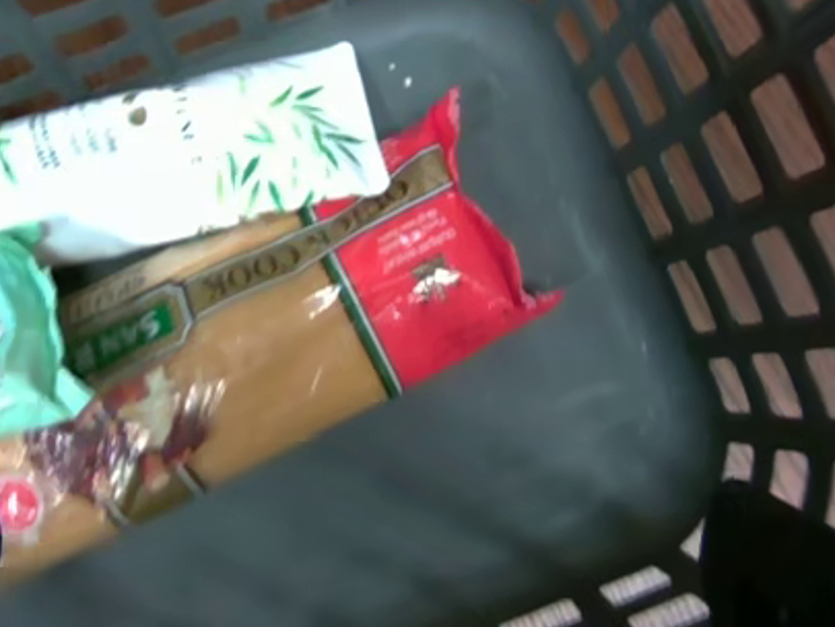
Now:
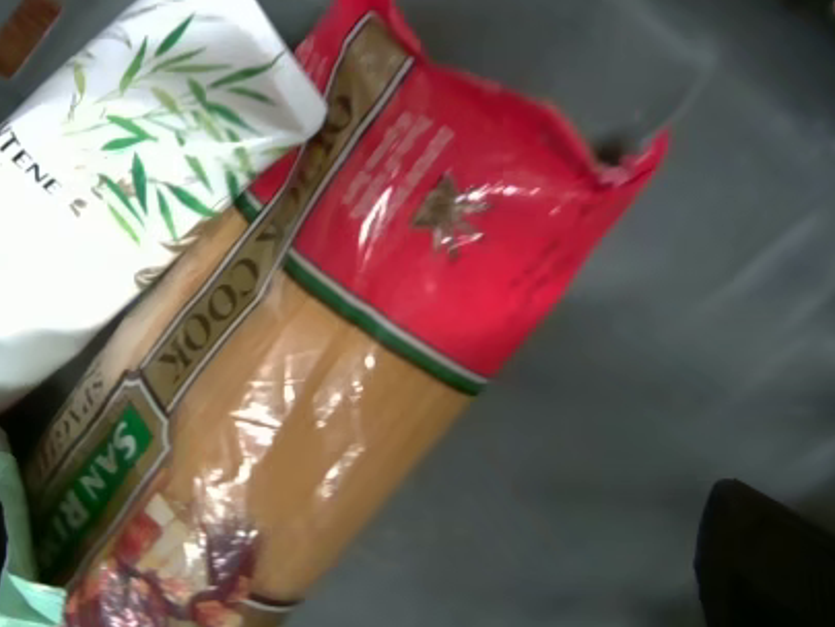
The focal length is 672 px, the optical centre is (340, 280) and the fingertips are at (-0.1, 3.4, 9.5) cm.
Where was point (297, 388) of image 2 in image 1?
[293, 339]
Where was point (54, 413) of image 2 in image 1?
[86, 286]
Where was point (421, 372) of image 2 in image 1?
[370, 365]
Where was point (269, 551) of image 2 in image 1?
[214, 441]
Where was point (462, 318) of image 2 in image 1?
[409, 344]
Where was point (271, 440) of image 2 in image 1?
[259, 365]
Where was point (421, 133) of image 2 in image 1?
[439, 225]
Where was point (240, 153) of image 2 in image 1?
[326, 183]
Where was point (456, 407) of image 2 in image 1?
[376, 399]
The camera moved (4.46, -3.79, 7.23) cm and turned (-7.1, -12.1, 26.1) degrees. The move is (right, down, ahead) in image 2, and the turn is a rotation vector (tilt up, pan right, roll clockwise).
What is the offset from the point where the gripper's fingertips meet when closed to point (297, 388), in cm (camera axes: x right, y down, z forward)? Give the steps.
Same point in image 1: (293, 339)
Lens distortion: small
With the camera's turn undone = (293, 339) rotated by (7.1, 12.1, -26.1) degrees = (443, 241)
Disparity in y = 241 - 388 = -147 px
Pixels from centre = 241 - 280 = -39 px
Depth = (focal length * move down - pixels from centre * move ahead) / disparity = (672 * (-3.79) - (-39) * 7.23) / (-147) = (-2546.88 - (-281.97)) / (-147) = -2264.91 / (-147) = 15.4 cm
Right of the camera = (x - centre x) * depth / focal length = (297 - 340) * 15.4 / 672 = -1.0 cm
Down from the camera = (y - centre y) * depth / focal length = (388 - 280) * 15.4 / 672 = 2.5 cm
Offset = (right, down, depth) - fingertips = (-1.0, 2.5, 15.4) - (-0.1, 3.4, 9.5) = (-0.9, -0.9, 5.9) cm
If I closed now, would that point be between the fingertips? no
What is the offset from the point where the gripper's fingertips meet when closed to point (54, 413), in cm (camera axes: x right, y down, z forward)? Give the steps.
Same point in image 1: (86, 286)
Lens distortion: small
With the camera's turn undone = (86, 286) rotated by (7.1, 12.1, -26.1) degrees = (243, 281)
Disparity in x = 243 - 54 = 189 px
Pixels from centre = 243 - 340 = -97 px
Depth = (focal length * move right - pixels from centre * move ahead) / disparity = (672 * 4.46 - (-97) * 7.23) / 189 = (2997.12 - (-701.31)) / 189 = 3698.43 / 189 = 19.6 cm
Right of the camera = (x - centre x) * depth / focal length = (54 - 340) * 19.6 / 672 = -8.3 cm
Down from the camera = (y - centre y) * depth / focal length = (413 - 280) * 19.6 / 672 = 3.9 cm
Offset = (right, down, depth) - fingertips = (-8.3, 3.9, 19.6) - (-0.1, 3.4, 9.5) = (-8.2, 0.5, 10.1) cm
If I closed now, would that point be between the fingertips? no
